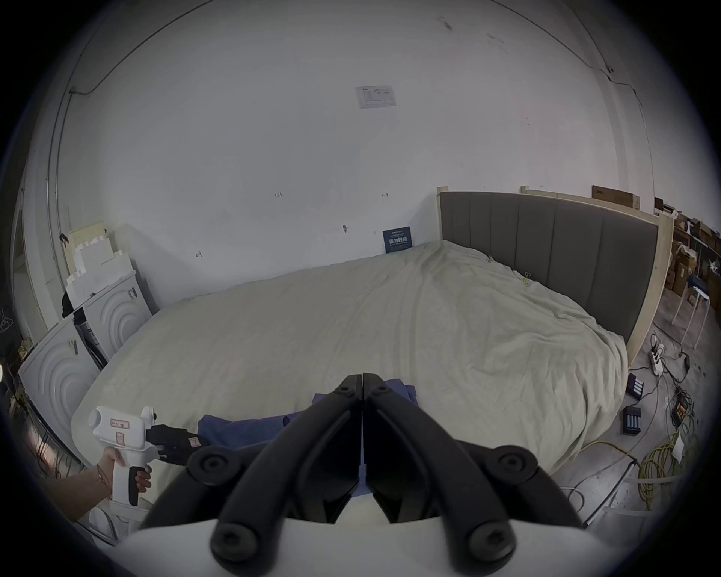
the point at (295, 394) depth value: 40.8 cm
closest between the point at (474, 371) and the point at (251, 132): the point at (474, 371)
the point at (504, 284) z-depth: 58.9 cm
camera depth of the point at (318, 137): 100.3 cm
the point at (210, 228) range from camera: 109.1 cm
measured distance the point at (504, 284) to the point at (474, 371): 36.7 cm
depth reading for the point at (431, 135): 106.1 cm
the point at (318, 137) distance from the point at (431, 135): 69.2 cm
